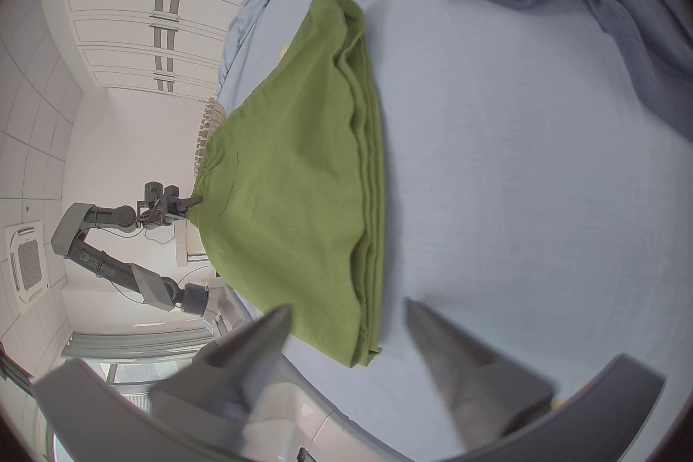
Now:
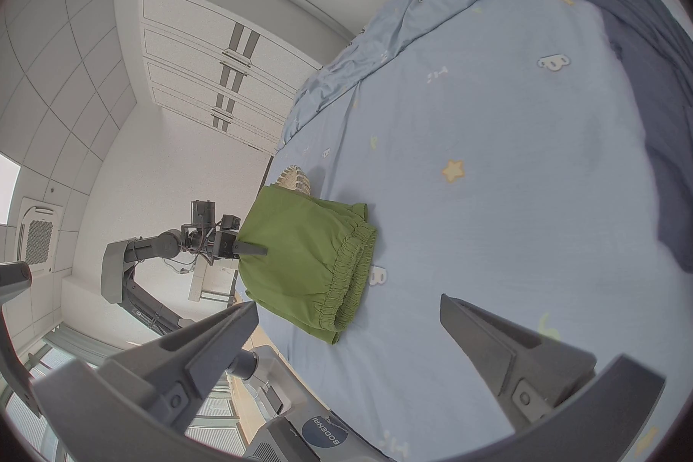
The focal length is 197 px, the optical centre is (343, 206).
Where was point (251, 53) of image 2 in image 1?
[177, 8]
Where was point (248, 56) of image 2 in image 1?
[174, 12]
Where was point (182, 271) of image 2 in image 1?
[165, 241]
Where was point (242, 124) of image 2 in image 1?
[185, 79]
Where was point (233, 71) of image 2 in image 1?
[164, 30]
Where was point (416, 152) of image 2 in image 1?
[272, 49]
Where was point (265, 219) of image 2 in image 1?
moved
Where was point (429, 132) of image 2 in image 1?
[281, 29]
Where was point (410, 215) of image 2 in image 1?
hidden
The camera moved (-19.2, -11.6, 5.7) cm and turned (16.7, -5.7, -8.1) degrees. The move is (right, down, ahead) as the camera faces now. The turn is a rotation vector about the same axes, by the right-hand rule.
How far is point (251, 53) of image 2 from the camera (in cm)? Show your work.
In image 1: (177, 8)
Lens distortion: too large to triangulate
Estimated depth ~ 108.6 cm
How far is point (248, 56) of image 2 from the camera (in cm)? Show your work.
In image 1: (174, 12)
Lens distortion: too large to triangulate
Estimated depth ~ 110.6 cm
